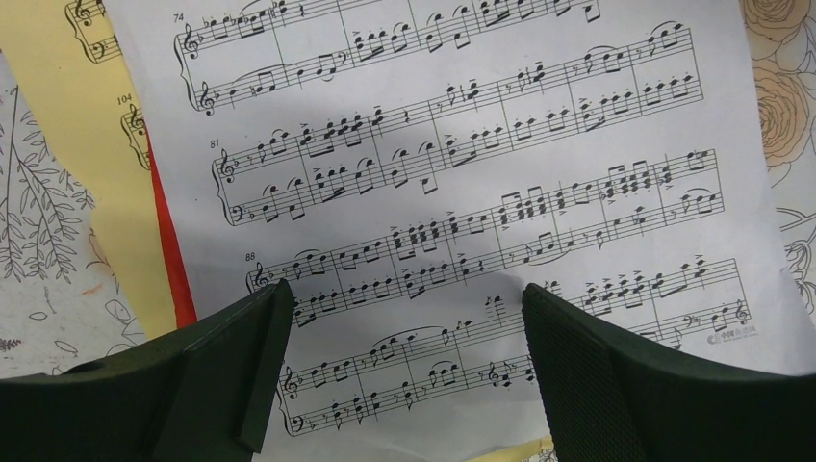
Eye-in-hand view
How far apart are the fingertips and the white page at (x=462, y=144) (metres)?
0.055 metres
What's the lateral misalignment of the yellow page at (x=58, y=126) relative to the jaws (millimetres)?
124 millimetres left
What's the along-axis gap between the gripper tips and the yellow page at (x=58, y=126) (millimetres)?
43 millimetres
